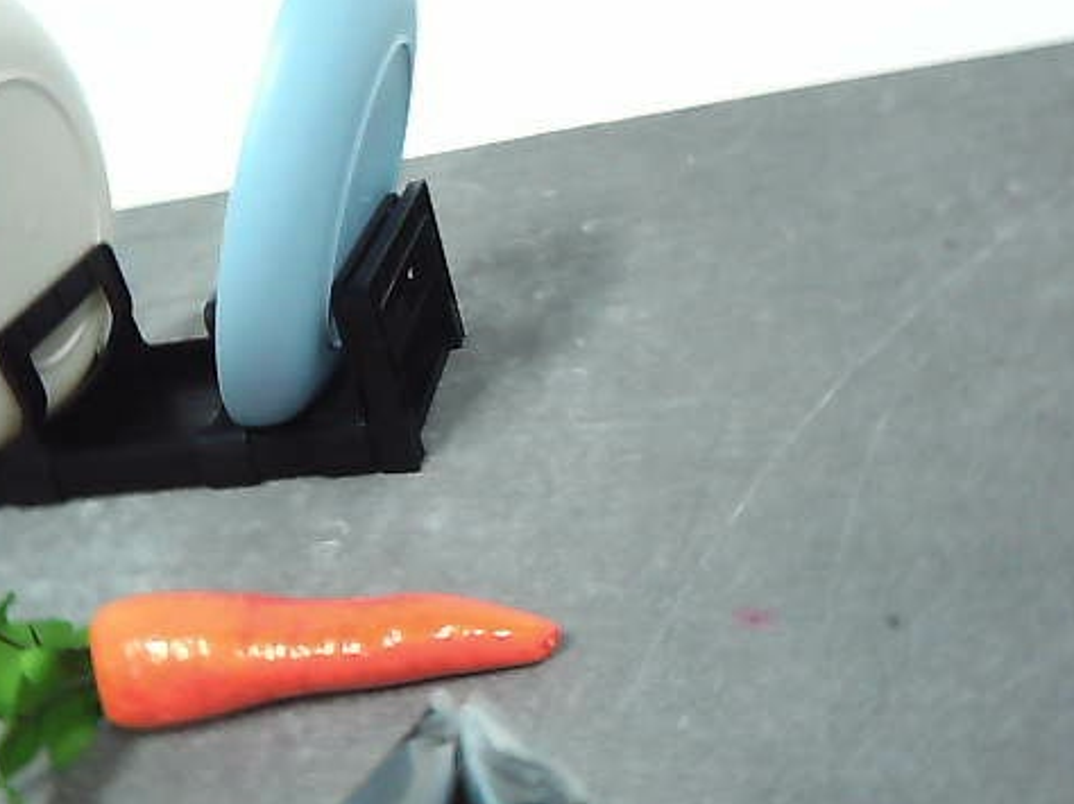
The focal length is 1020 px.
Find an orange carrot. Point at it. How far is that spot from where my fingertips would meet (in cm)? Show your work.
Where the fingertips would meet: pixel (459, 728), depth ≈ 13.4 cm
Orange carrot: pixel (182, 657), depth ≈ 30.2 cm
Ahead = object depth - fingertip depth = 30.2 - 13.4 = 16.8 cm
Right of the fingertips ≈ -8.2 cm
Down from the fingertips ≈ 1.2 cm
Distance = √(ahead² + right² + down²) = √(16.8² + (-8.2)² + 1.2²) = 18.7 cm
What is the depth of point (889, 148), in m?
0.560
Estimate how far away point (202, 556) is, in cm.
39.4
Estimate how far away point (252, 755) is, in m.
0.303
